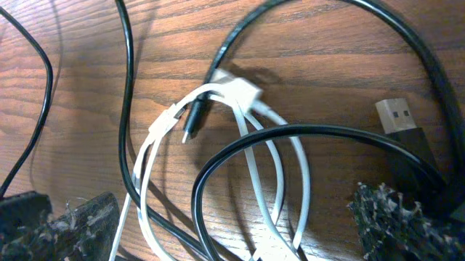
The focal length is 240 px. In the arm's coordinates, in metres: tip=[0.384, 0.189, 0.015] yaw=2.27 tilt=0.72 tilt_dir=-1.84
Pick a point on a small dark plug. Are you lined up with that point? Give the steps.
Small dark plug: at (194, 114)
Going straight down, the gripper lands at: (252, 206)
Gap right in the image ≈ -0.032 m
Gap up in the image ≈ 0.048 m
Image right, in the arm's axes = (cos(yaw), sin(yaw)) = (cos(2.27), sin(2.27)) = (-0.644, 0.765)
Image up, in the arm's axes = (-sin(yaw), cos(yaw)) = (-0.765, -0.644)
Move = gap right * image right + gap up * image up = -0.032 * (-0.644, 0.765) + 0.048 * (-0.765, -0.644) = (-0.016, -0.055) m
New position = tip + move = (0.384, 0.189) + (-0.016, -0.055) = (0.368, 0.134) m
Distance to move = sqrt((-0.016)^2 + (-0.055)^2) = 0.057 m
Lined up (within 0.02 m)? 0.057 >= 0.02, so no
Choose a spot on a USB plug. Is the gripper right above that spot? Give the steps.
USB plug: at (399, 115)
Going straight down, the gripper lands at: (252, 206)
Gap right in the image ≈ 0.063 m
Gap up in the image ≈ 0.040 m
Image right, in the arm's axes = (cos(yaw), sin(yaw)) = (cos(2.27), sin(2.27)) = (-0.644, 0.765)
Image up, in the arm's axes = (-sin(yaw), cos(yaw)) = (-0.765, -0.644)
Move = gap right * image right + gap up * image up = 0.063 * (-0.644, 0.765) + 0.040 * (-0.765, -0.644) = (-0.071, 0.022) m
New position = tip + move = (0.384, 0.189) + (-0.071, 0.022) = (0.313, 0.211) m
Distance to move = sqrt((-0.071)^2 + 0.022^2) = 0.074 m
Lined up (within 0.02 m)? 0.074 >= 0.02, so no
